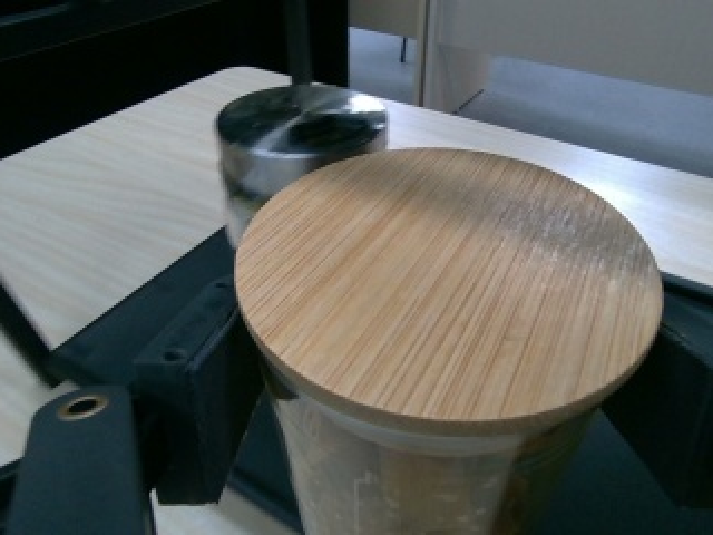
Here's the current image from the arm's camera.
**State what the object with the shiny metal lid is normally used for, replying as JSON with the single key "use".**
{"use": "storing food or other small items"}

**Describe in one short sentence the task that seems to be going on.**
The gripper seems to be grasping a clear jar with a wooden lid.

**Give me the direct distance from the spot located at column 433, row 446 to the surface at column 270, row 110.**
~17.4 centimetres

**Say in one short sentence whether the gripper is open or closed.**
The gripper is open, with its jaws spread apart on either side of a jar.

